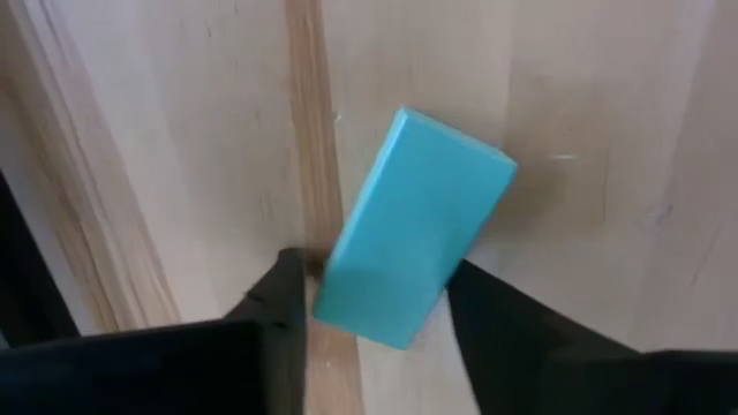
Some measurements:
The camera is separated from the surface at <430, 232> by 8.9 centimeters.
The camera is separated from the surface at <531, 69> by 8.6 centimeters.
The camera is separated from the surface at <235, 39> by 8.4 centimeters.
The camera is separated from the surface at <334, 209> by 10.0 centimeters.
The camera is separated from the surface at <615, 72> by 8.5 centimeters.
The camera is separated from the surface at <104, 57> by 8.6 centimeters.
